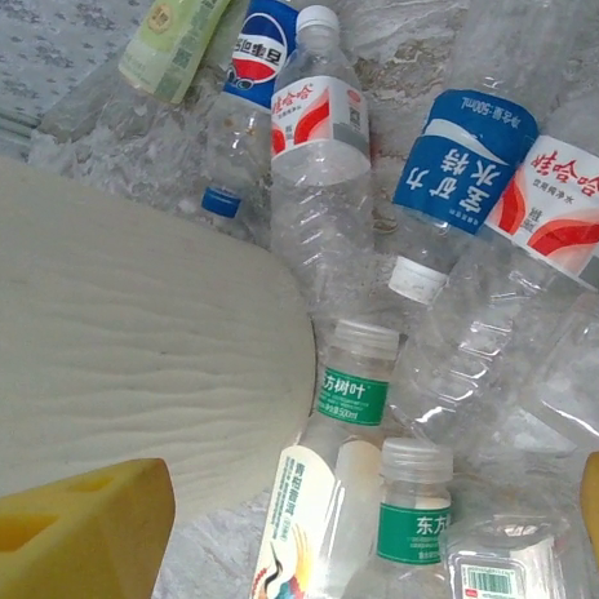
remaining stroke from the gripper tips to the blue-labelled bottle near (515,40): 11 in.
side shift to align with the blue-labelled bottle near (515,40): Right 4 in.
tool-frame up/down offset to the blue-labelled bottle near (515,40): Up 3 in.
